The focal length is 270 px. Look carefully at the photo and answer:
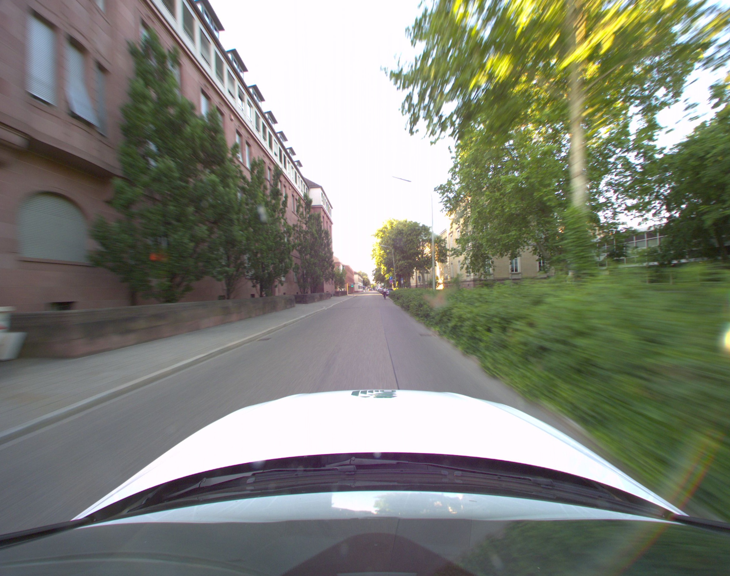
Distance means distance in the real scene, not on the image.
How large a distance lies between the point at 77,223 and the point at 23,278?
2.62 meters

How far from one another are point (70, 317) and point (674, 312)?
11.3 m

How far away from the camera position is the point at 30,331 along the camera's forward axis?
6.21 meters

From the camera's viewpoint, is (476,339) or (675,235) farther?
(675,235)

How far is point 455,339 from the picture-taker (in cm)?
699

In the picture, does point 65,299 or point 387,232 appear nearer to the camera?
point 65,299

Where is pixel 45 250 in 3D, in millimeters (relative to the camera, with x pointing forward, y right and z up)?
(8492, -10099, 1104)

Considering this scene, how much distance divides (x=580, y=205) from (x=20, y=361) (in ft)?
43.4

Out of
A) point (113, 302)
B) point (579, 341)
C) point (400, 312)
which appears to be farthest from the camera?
point (400, 312)

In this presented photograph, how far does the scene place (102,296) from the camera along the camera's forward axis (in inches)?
391

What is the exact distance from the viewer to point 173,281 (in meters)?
10.5

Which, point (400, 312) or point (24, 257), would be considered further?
point (400, 312)

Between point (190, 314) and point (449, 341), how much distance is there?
9421mm

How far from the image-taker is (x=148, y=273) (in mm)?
9527

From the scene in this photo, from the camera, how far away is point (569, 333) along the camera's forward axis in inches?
155

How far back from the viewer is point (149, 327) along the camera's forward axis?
840 cm

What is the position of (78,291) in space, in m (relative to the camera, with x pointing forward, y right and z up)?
(9.17, -9.77, -0.18)

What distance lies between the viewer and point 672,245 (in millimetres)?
35000

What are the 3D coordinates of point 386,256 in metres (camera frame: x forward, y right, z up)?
(66.11, 4.03, 7.06)

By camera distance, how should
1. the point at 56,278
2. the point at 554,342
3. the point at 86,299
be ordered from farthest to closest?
1. the point at 86,299
2. the point at 56,278
3. the point at 554,342

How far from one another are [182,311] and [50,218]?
466 centimetres

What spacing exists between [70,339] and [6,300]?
3.08m

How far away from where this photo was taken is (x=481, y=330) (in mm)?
5618
